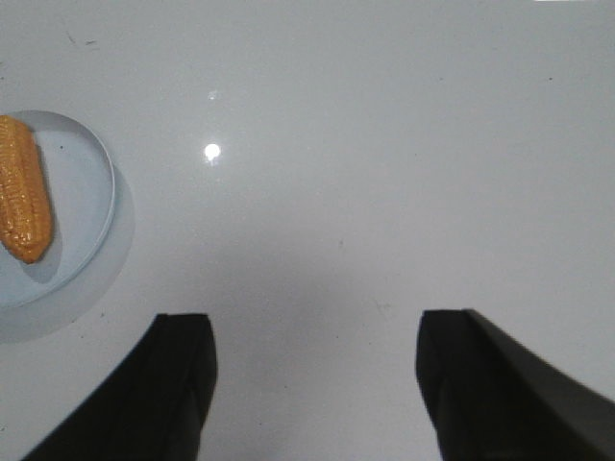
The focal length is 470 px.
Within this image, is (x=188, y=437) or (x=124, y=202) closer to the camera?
(x=188, y=437)

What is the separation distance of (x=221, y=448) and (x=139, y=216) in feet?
0.655

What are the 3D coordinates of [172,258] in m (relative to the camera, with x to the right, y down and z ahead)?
(-0.111, 0.033, 0.398)

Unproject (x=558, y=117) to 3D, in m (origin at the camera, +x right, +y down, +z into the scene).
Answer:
(0.227, -0.091, 0.427)

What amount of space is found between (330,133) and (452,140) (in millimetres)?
109

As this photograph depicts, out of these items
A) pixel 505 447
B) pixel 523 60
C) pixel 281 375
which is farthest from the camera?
pixel 523 60

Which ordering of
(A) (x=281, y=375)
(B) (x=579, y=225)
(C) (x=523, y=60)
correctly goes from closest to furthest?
(A) (x=281, y=375) < (B) (x=579, y=225) < (C) (x=523, y=60)

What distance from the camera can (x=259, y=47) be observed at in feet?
1.555

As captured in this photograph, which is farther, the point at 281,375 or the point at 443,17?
the point at 443,17

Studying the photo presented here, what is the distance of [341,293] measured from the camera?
38.0cm

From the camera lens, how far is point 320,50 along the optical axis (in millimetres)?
469

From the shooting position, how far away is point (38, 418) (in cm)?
35.8

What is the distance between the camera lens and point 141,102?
458 millimetres

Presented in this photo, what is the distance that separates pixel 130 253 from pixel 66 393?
0.380ft

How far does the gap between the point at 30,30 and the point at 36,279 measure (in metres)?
0.275

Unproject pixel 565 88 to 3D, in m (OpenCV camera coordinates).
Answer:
(0.239, -0.120, 0.437)

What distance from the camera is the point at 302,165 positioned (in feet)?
1.389

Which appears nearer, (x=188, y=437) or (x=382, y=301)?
(x=188, y=437)

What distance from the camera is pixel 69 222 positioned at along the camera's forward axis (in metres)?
0.414

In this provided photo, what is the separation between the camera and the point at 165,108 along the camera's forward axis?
454mm

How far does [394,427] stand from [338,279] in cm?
11.6

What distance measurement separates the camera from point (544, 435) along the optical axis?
0.074 m

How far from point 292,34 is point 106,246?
0.891 ft
